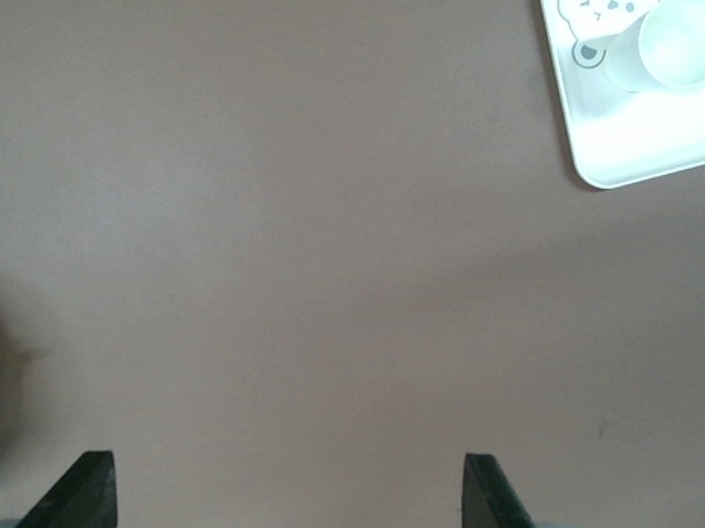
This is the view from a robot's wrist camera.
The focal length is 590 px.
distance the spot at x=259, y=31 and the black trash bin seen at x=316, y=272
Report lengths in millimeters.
can't see any black trash bin
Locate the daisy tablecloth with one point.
can't see any daisy tablecloth
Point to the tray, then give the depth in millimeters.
x=626, y=142, 584 millimeters
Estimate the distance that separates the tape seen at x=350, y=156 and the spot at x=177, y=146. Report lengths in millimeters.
tape not found
